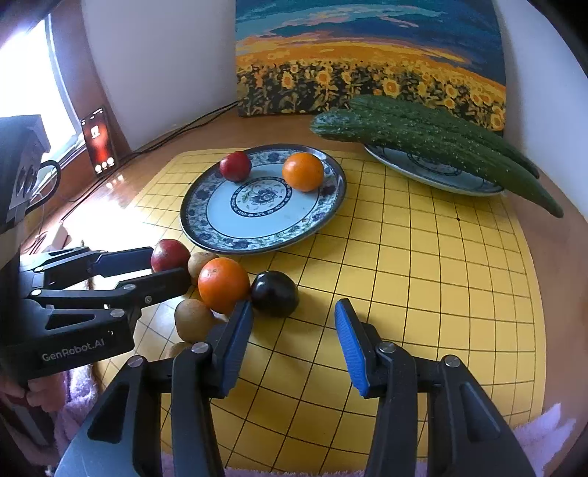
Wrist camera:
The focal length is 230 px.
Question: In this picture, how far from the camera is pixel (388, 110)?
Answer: The camera is 228 mm from pixel (388, 110).

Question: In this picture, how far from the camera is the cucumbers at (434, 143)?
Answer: The camera is 151 mm from the cucumbers at (434, 143).

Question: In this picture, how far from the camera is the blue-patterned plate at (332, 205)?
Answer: The camera is 165 mm from the blue-patterned plate at (332, 205).

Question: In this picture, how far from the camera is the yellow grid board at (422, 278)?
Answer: The camera is 133 mm from the yellow grid board at (422, 278).

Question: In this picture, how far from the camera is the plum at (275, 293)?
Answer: The camera is 114 mm from the plum at (275, 293).

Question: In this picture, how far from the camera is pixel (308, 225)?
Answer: The camera is 162 mm from pixel (308, 225).

